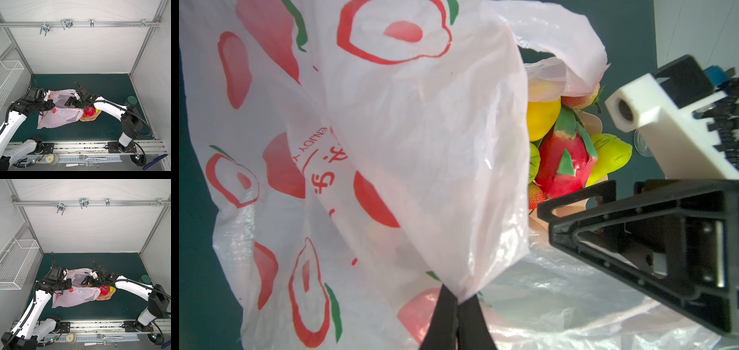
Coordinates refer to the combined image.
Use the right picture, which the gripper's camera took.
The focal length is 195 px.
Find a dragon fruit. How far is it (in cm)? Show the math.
Location: (561, 163)
Edge pixels: (540, 144), (591, 169)
Apparent size = sqrt((591 - 540)^2 + (169 - 144)^2) = 57 px
True size ≈ 8.3 cm
Distance from the camera = focal length * true size / apparent size = 195 * 8.3 / 57 = 28.4 cm
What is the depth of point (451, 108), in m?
0.082
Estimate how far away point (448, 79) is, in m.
0.089
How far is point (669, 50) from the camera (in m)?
0.581
